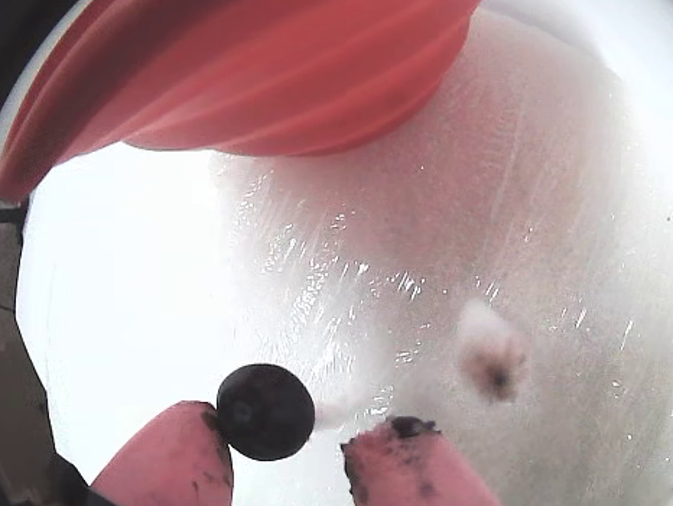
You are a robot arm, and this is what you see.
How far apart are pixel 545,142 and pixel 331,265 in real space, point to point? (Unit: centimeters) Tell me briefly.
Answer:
The distance is about 7.6 centimeters.
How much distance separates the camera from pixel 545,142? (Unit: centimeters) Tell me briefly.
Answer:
16.7 centimeters.
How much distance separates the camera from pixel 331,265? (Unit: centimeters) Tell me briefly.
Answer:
It's 16.3 centimeters away.
